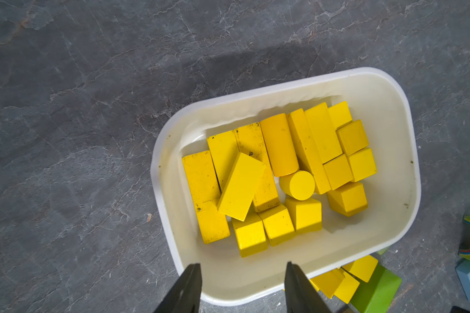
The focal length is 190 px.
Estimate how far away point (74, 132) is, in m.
0.194
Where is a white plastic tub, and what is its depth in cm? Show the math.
Pixel: (240, 279)
Edge pixels: (160, 216), (417, 158)
Apparent span = √((417 − 160)² + (216 − 158)²) = 263 px
Physical span ≈ 24.6 cm
Distance = focal length × physical span ÷ apparent span = 190 × 24.6 ÷ 263 = 17.8 cm
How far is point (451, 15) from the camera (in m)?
0.272
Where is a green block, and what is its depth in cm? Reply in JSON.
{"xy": [374, 295], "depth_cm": 23.4}
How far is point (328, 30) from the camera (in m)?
0.239
